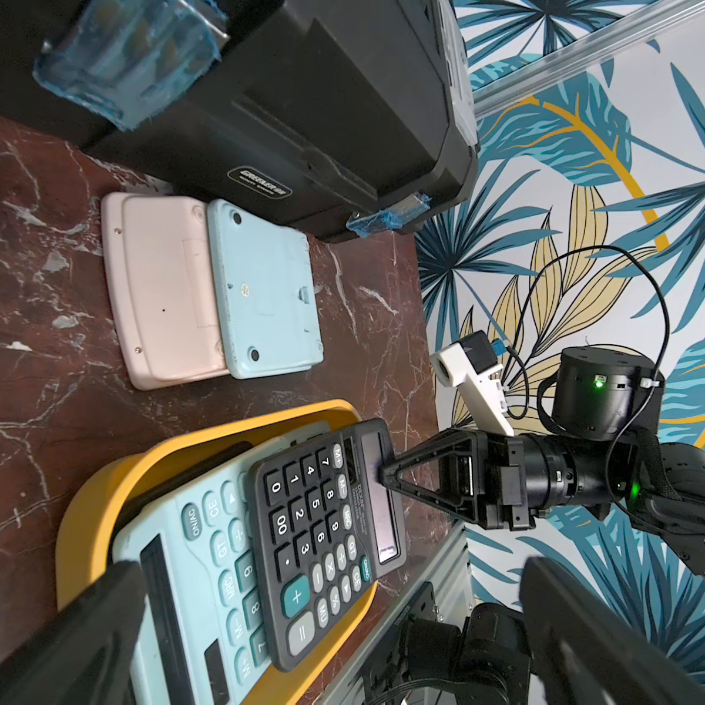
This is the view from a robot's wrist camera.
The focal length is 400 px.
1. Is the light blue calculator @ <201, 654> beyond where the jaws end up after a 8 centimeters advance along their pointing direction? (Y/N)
N.
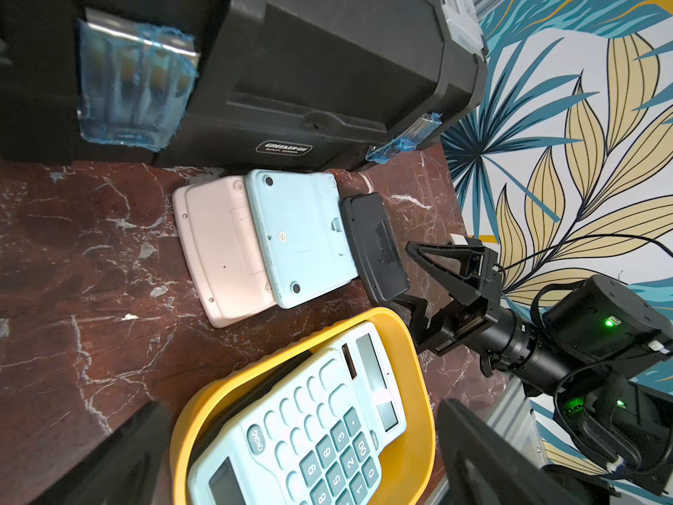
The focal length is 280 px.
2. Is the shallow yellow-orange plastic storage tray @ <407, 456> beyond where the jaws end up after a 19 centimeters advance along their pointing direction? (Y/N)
N.
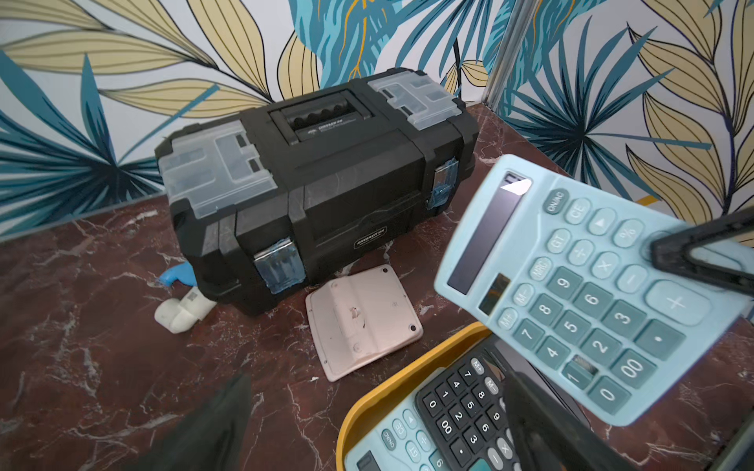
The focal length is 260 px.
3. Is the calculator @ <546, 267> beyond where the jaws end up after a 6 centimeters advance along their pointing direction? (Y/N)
Y.
